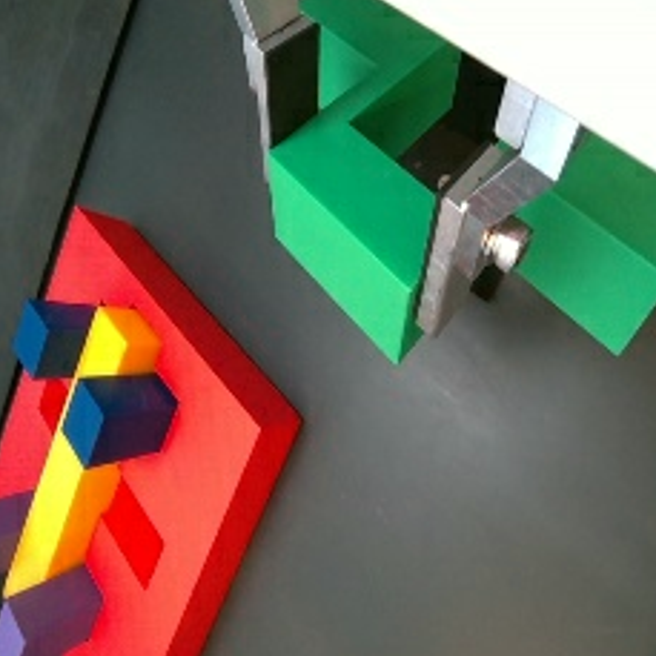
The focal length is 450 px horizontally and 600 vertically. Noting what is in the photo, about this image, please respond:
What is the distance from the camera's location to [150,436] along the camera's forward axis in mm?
302

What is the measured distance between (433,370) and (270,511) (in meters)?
0.146

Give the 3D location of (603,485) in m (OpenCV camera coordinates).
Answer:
(0.146, 0.063, 0.237)

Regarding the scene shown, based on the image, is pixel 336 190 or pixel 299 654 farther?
pixel 299 654

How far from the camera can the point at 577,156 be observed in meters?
0.164

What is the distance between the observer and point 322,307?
1.051 ft

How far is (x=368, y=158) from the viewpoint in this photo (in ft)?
0.532

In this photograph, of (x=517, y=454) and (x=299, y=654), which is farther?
(x=299, y=654)

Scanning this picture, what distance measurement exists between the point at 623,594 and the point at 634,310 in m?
0.144

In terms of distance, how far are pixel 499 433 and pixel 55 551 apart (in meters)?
0.314

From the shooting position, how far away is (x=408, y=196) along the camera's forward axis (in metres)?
0.154

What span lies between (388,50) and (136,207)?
0.304 metres

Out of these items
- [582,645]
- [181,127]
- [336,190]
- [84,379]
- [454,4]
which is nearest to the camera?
[454,4]

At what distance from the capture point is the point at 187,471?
0.997 feet

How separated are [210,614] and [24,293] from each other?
326 millimetres

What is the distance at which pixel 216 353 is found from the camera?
1.050 ft

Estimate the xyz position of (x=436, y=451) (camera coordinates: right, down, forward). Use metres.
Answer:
(0.068, 0.057, 0.279)

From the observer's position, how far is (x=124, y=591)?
0.329m

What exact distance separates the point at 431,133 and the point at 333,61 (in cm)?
9.8

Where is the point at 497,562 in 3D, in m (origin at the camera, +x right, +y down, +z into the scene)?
(0.098, 0.102, 0.260)

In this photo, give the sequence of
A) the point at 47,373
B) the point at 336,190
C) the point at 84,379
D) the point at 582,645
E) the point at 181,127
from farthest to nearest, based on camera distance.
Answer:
the point at 181,127
the point at 47,373
the point at 84,379
the point at 582,645
the point at 336,190

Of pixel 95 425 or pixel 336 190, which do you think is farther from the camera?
pixel 95 425

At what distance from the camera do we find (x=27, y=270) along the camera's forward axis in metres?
0.464
